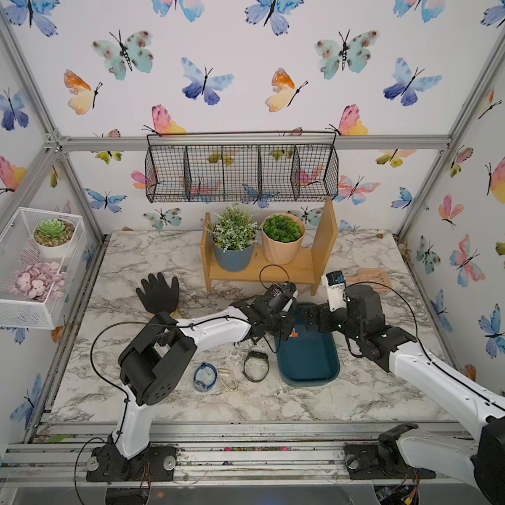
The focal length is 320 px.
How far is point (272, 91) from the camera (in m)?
0.873
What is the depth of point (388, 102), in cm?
88.9
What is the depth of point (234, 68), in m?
0.825
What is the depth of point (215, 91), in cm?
87.3
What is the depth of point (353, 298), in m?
0.653
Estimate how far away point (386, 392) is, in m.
0.862
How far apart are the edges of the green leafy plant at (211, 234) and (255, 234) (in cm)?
13.3
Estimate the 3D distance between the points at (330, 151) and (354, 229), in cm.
40.2
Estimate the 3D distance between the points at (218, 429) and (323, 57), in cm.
98.9
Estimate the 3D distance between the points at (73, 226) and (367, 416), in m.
0.878
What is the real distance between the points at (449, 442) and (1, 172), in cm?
110.8
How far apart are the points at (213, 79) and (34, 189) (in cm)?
55.8
